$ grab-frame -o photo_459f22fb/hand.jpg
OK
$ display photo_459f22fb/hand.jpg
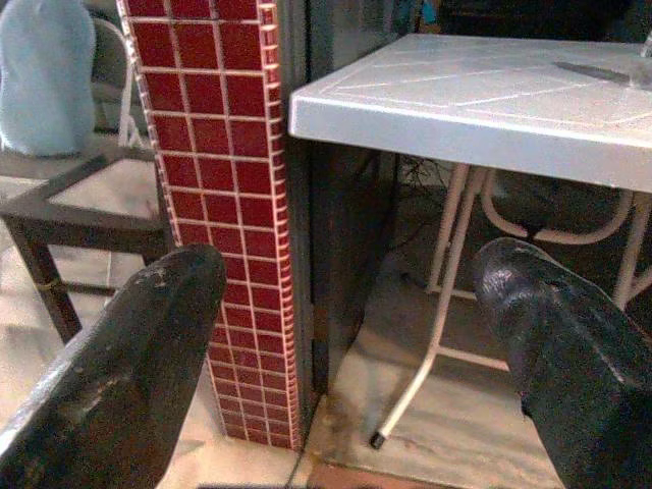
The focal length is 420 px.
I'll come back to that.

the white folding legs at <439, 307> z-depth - 35 in
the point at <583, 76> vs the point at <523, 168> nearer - The point at <523, 168>
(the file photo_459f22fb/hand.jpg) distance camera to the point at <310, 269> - 28 in
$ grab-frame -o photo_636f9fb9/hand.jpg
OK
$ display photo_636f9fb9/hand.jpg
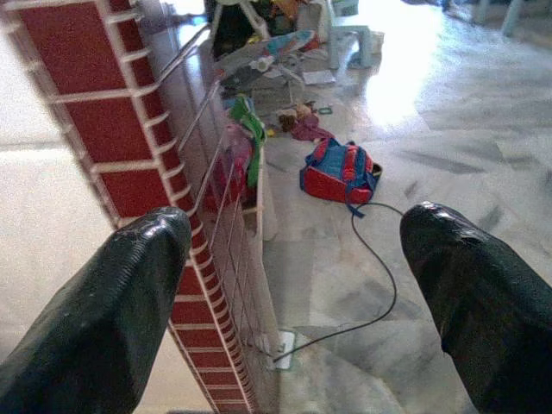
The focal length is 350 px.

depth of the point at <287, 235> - 45 in
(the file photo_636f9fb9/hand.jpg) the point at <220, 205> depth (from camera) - 14 in
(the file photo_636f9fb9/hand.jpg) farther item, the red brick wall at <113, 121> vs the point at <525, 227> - The point at <525, 227>
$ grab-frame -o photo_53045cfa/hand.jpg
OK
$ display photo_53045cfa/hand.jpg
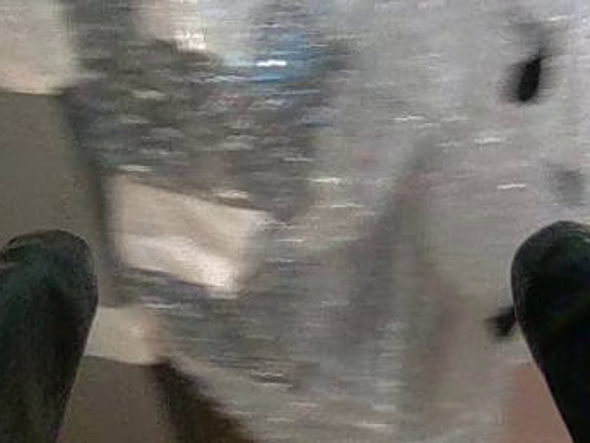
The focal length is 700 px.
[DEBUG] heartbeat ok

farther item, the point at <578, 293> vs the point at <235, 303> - The point at <235, 303>
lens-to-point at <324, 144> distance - 9 in
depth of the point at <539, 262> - 4 in
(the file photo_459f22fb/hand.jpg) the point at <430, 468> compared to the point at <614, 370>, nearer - The point at <614, 370>
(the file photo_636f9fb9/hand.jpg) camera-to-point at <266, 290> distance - 27 in
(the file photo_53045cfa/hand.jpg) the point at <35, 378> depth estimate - 3 in
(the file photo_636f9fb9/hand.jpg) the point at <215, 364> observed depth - 17 in
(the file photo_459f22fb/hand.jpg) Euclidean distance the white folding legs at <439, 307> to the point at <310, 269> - 13 in
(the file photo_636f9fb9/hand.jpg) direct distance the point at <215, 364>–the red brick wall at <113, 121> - 13 in
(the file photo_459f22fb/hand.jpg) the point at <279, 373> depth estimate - 29 in
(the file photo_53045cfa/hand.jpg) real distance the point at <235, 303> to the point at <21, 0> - 5 in
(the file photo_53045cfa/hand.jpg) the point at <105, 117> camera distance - 9 in
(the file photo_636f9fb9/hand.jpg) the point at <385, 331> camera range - 34 in
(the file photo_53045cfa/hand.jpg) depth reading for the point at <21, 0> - 9 in
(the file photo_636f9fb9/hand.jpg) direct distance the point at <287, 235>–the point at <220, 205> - 31 in
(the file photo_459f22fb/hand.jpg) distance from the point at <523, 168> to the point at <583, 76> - 12 in
